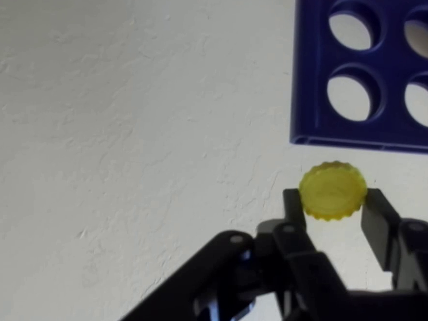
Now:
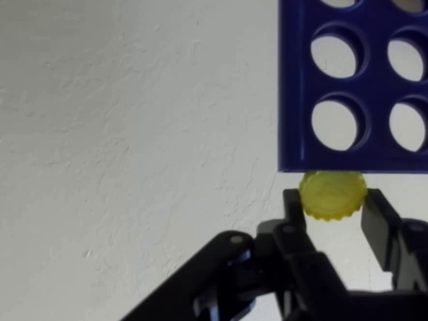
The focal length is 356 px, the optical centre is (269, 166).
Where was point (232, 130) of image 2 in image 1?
[236, 125]
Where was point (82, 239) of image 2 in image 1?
[78, 219]
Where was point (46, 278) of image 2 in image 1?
[37, 255]
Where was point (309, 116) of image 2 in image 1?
[324, 85]
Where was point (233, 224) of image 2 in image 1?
[233, 220]
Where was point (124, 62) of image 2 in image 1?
[134, 46]
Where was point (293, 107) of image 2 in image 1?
[309, 75]
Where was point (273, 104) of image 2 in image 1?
[277, 104]
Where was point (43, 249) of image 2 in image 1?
[37, 224]
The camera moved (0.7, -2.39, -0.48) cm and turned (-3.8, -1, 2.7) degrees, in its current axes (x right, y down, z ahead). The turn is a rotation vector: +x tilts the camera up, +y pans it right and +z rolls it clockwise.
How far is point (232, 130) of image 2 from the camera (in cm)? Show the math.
Match in image 1: (236, 125)
Lens distortion: small
Without the rotation = (236, 125) rotated by (3.8, 1, -2.7) degrees = (239, 102)
Disparity in y = 102 − 130 = -28 px
Pixels from centre = 102 − 166 = -64 px
Depth = (focal length × move down − pixels from centre × move ahead) / disparity = (356 × (-2.39) − (-64) × (-0.48)) / (-28) = (-850.84 − 30.72) / (-28) = -881.56 / (-28) = 31.5 cm
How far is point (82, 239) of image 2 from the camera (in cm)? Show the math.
Match in image 1: (78, 219)
Lens distortion: small
Without the rotation = (78, 219) rotated by (3.8, 1, -2.7) degrees = (90, 203)
Disparity in y = 203 − 239 = -36 px
Pixels from centre = 203 − 166 = 37 px
Depth = (focal length × move down − pixels from centre × move ahead) / disparity = (356 × (-2.39) − 37 × (-0.48)) / (-36) = (-850.84 − (-17.76)) / (-36) = -833.08 / (-36) = 23.1 cm
